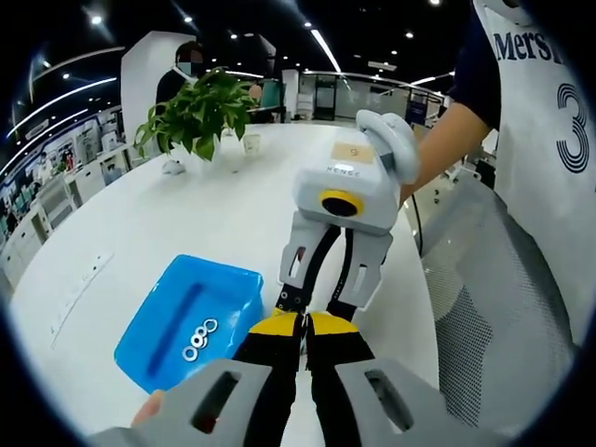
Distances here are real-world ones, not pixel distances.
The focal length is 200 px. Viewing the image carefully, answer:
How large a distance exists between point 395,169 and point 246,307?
17.3 cm

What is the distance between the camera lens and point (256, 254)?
0.976 ft

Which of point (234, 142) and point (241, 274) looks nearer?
point (241, 274)

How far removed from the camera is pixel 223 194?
0.460 meters

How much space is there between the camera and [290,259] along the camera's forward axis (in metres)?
0.162

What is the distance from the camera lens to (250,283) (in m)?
0.206

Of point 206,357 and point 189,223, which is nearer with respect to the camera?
point 206,357

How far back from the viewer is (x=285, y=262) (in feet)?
0.535

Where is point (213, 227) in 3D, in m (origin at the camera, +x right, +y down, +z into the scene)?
(-0.167, 0.006, 0.349)

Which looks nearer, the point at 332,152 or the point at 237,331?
the point at 332,152

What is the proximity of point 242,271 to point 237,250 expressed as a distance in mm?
109

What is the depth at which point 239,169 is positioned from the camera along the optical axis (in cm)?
60.4

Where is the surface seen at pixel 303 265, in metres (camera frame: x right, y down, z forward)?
(0.001, 0.034, 0.158)

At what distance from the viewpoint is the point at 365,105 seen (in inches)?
201.34

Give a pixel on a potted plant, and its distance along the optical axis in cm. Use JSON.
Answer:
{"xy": [196, 112], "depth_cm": 38.6}

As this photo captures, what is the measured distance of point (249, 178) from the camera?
53.9cm

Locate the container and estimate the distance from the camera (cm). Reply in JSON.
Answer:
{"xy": [154, 312], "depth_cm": 16.1}

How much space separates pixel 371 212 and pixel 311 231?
0.198ft

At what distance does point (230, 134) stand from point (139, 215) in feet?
3.256
